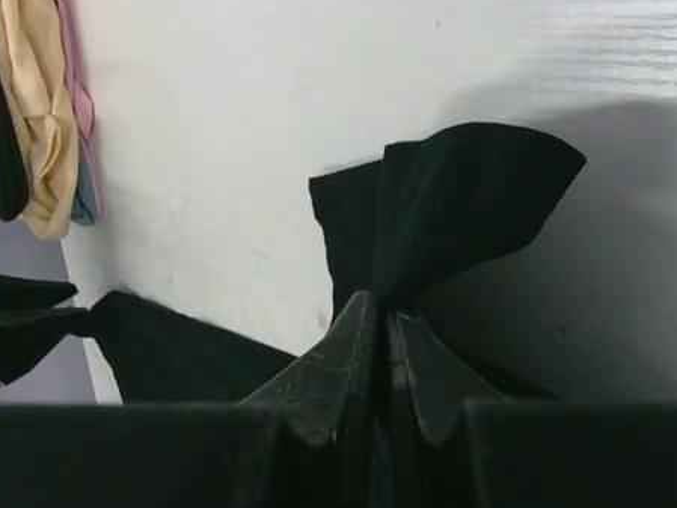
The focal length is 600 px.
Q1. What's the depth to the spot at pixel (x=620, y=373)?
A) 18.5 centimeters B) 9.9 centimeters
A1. A)

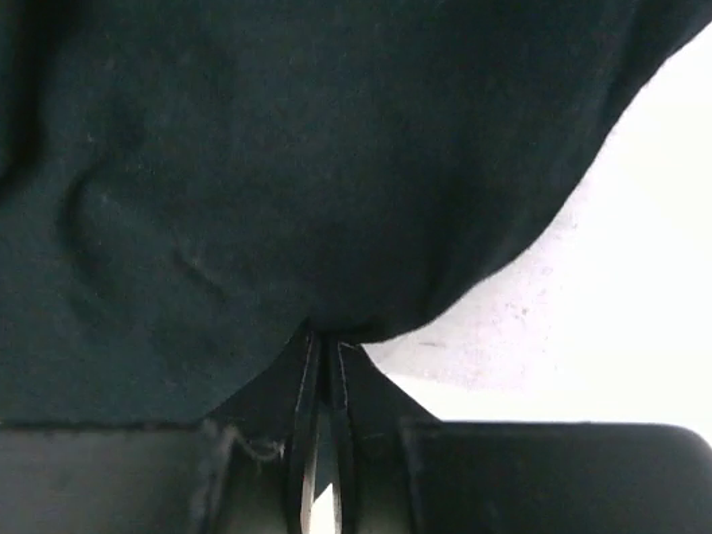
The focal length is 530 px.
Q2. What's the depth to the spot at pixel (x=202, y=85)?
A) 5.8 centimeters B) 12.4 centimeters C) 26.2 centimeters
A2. B)

